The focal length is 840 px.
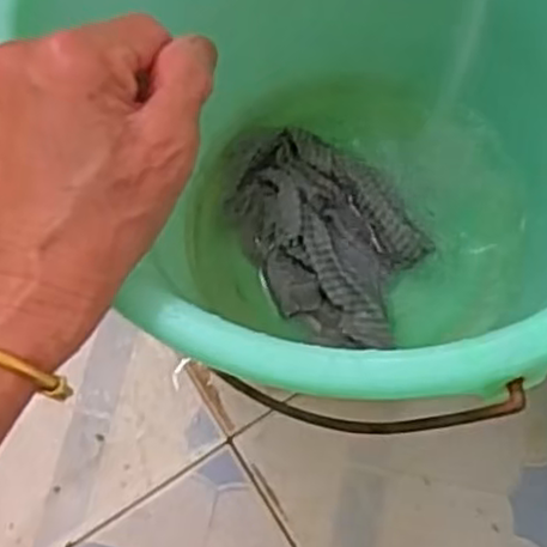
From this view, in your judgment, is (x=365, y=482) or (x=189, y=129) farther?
(x=365, y=482)

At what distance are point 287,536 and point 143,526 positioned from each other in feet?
0.31

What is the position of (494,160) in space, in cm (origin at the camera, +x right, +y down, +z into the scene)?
(14.9, -7.6, 55.4)

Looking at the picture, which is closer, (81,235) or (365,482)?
(81,235)

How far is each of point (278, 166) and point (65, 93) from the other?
0.31m

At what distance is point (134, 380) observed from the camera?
58.3cm

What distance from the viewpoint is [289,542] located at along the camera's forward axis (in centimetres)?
53.8

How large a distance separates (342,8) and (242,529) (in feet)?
1.12

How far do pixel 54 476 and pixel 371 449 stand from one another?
0.21m

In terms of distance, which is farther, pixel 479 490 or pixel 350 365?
pixel 479 490

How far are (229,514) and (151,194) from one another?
32.5cm

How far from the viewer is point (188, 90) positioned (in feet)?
0.95

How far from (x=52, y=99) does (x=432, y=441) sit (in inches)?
14.62

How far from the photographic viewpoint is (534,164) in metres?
0.53

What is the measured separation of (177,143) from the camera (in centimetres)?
27.9

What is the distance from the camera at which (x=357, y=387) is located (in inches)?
11.29

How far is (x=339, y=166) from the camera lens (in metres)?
0.56

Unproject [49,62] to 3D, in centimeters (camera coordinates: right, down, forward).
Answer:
(-7.0, -6.6, 26.5)

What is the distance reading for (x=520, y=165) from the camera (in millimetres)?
543

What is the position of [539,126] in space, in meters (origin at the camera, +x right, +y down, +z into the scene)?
(0.169, -0.094, 0.523)

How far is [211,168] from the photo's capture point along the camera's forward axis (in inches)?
23.03
